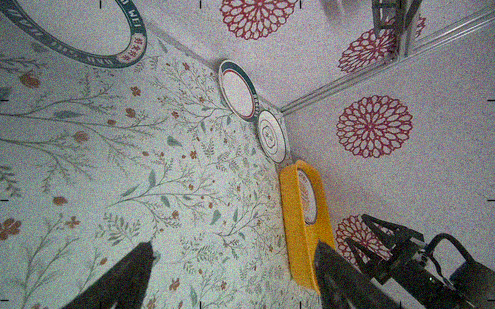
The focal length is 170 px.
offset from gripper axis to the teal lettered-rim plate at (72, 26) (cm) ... 22.0 to the left, then 12.9 up
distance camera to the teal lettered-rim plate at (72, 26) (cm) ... 24.1
